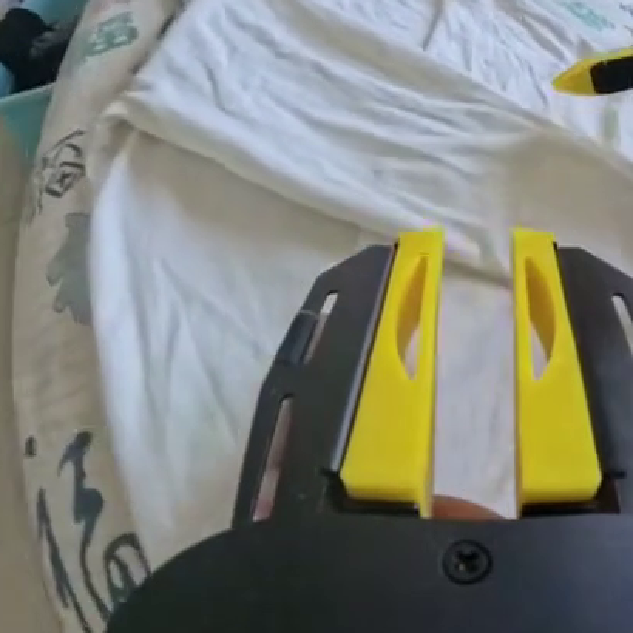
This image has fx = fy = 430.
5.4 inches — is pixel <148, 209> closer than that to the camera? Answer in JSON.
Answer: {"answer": false}
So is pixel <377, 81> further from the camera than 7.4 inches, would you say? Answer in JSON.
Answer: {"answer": true}
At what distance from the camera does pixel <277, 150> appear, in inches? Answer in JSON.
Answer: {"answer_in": 13.4}
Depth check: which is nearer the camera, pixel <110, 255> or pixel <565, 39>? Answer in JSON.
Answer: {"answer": "pixel <110, 255>"}
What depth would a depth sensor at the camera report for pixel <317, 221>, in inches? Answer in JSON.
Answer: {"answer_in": 12.7}
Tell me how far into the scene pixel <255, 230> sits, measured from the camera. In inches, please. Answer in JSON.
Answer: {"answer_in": 12.6}
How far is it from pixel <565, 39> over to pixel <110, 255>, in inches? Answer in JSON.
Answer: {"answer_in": 25.9}
